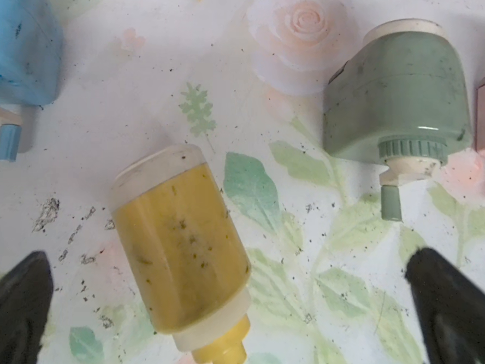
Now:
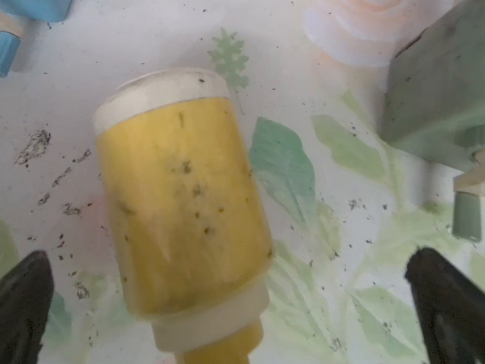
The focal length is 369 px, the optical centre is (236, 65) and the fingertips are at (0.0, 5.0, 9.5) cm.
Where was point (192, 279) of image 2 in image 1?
[197, 300]
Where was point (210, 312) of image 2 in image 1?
[210, 317]
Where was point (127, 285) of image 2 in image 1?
[152, 313]
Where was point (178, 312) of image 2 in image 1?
[190, 324]
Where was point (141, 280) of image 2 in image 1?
[162, 308]
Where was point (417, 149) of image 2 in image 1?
[351, 156]
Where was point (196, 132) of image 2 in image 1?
[185, 197]
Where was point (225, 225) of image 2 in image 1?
[215, 258]
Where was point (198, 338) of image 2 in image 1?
[206, 338]
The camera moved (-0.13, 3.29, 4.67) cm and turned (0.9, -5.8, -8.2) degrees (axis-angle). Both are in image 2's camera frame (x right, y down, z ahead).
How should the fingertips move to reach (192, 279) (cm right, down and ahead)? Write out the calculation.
In image 1: (197, 300)
Lens distortion: small, but non-square pixels can throw off triangulation
Depth ≈ 9.4 cm
Right of the camera ≈ -1.1 cm
Down from the camera ≈ 5.1 cm
Offset = (right, down, depth) − fingertips = (-1.1, 5.1, 9.4) − (0.0, 5.0, 9.5) = (-1.1, 0.1, -0.1) cm
Between the fingers? yes
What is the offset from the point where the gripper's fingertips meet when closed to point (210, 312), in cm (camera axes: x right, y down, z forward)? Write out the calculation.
In image 1: (210, 317)
Lens distortion: small, but non-square pixels can throw off triangulation
Depth ≈ 9.4 cm
Right of the camera ≈ -0.7 cm
Down from the camera ≈ 5.9 cm
Offset = (right, down, depth) − fingertips = (-0.7, 5.9, 9.4) − (0.0, 5.0, 9.5) = (-0.7, 0.9, -0.1) cm
Between the fingers? yes
